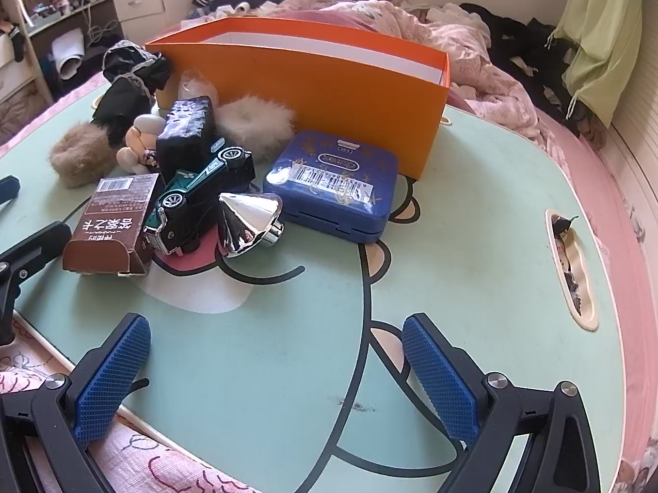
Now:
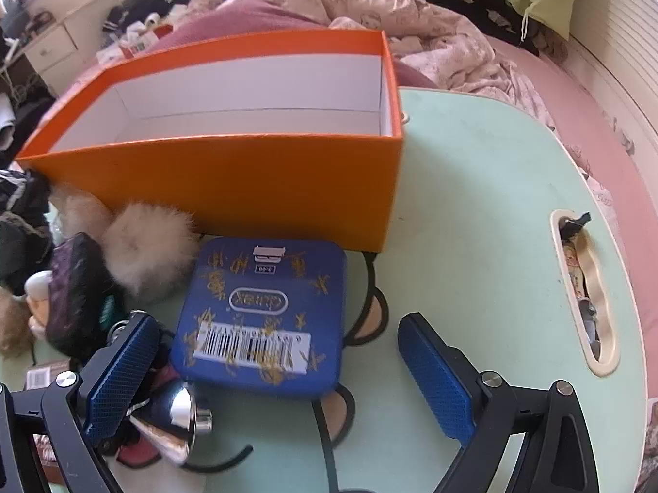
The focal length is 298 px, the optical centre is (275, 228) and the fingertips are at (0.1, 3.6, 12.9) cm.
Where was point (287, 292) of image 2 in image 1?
[359, 163]
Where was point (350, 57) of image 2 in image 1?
[420, 64]
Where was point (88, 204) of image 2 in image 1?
[206, 89]
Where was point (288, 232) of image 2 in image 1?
[361, 139]
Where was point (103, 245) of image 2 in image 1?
[216, 114]
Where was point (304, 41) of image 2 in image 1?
[390, 42]
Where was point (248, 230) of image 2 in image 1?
[333, 133]
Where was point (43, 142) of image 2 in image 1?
[180, 39]
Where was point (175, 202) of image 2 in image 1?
[286, 102]
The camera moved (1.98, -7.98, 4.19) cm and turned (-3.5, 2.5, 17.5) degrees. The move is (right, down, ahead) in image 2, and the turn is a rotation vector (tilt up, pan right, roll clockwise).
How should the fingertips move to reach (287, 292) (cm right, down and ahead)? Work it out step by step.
Match in image 1: (359, 163)
Lens distortion: small
Without the rotation = (359, 163) rotated by (3.5, -2.5, -17.5) degrees = (320, 124)
Disparity in y = 124 - 292 = -168 px
Pixels from centre = 124 - 228 = -104 px
Depth = (focal length * move down - pixels from centre * move ahead) / disparity = (298 * (-7.98) - (-104) * 4.19) / (-168) = (-2378.04 - (-435.76)) / (-168) = -1942.28 / (-168) = 11.6 cm
Right of the camera = (x - centre x) * depth / focal length = (287 - 275) * 11.6 / 298 = 0.5 cm
Down from the camera = (y - centre y) * depth / focal length = (292 - 228) * 11.6 / 298 = 2.5 cm
From the fingertips = (right, down, depth) - fingertips = (0.5, 2.5, 11.6) - (0.1, 3.6, 12.9) = (0.4, -1.1, -1.3) cm
If I closed now, would that point be between the fingertips? maybe
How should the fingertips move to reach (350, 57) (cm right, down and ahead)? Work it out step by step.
Match in image 1: (420, 64)
Lens distortion: too large to triangulate
Depth ~ 17.6 cm
Right of the camera ~ 5.2 cm
Down from the camera ~ -11.8 cm
From the fingertips = (right, down, depth) - fingertips = (5.2, -11.8, 17.6) - (0.1, 3.6, 12.9) = (5.1, -15.4, 4.7) cm
If I closed now, would that point be between the fingertips? no
